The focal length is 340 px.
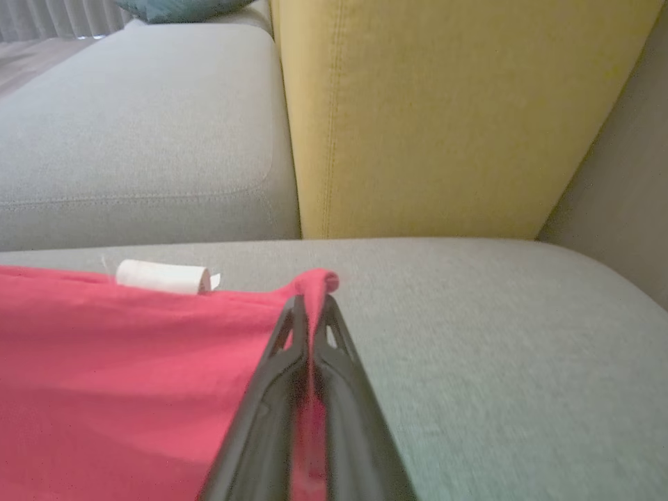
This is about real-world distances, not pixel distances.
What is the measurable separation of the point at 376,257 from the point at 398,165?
11.2 cm

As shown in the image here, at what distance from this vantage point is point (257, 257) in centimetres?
28.4

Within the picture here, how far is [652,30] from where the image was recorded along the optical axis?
0.339m

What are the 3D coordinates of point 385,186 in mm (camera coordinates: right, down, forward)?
(52, -66, 369)

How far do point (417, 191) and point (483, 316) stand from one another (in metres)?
0.173

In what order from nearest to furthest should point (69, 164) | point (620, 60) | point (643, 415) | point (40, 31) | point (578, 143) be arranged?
point (643, 415) < point (620, 60) < point (578, 143) < point (69, 164) < point (40, 31)

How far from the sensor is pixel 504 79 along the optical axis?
313 millimetres

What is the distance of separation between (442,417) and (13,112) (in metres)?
0.713

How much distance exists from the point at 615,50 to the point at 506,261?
20.3cm

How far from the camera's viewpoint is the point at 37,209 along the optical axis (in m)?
0.380

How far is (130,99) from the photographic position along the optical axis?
1.775 feet

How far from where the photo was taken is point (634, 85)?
36.0cm

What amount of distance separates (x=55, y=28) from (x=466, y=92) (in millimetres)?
3868

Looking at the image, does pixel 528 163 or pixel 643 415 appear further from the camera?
pixel 528 163

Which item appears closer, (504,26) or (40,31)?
(504,26)

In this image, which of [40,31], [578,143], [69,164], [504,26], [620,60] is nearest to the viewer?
[504,26]

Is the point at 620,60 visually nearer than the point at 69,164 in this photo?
Yes

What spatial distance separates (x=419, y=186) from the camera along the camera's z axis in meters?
0.373

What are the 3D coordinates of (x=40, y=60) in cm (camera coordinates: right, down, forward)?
(-198.8, -129.6, 219.9)

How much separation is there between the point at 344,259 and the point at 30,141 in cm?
46.6

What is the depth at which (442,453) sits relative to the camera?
161 mm

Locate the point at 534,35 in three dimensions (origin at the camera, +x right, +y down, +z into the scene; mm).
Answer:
(160, -171, 295)

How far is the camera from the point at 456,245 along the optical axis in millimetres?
330
